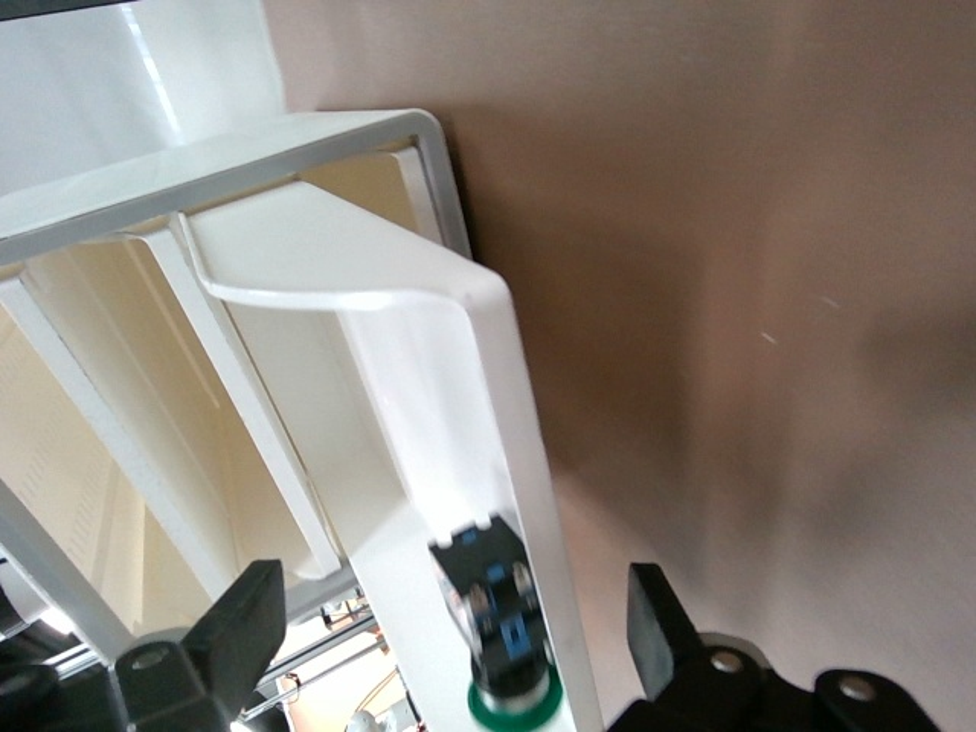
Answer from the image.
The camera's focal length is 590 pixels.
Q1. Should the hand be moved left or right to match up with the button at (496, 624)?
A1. Right.

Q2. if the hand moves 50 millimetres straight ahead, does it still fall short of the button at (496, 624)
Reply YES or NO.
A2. NO.

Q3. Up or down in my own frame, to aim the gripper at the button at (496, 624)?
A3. Down.

